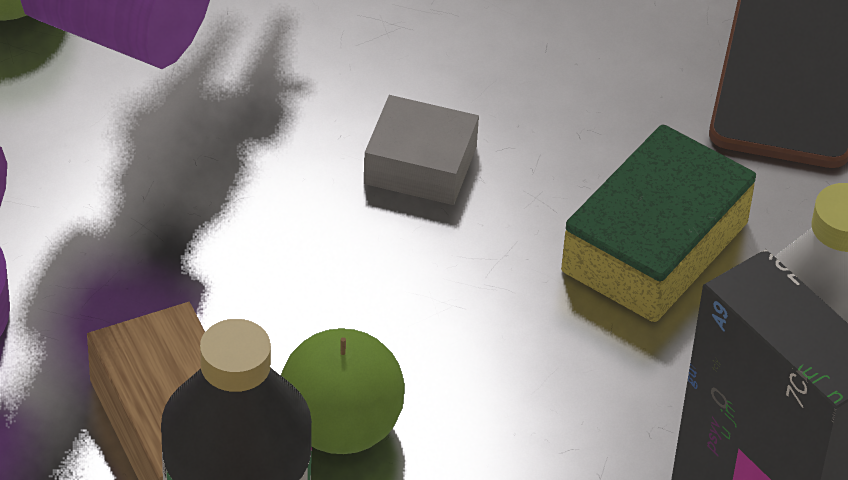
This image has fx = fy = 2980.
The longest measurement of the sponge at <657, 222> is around 0.3 feet.
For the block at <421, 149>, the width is 0.2 feet.
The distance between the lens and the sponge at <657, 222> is 4.9 feet.
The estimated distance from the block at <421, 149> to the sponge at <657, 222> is 0.4 feet.
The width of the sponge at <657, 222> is 0.2 feet.
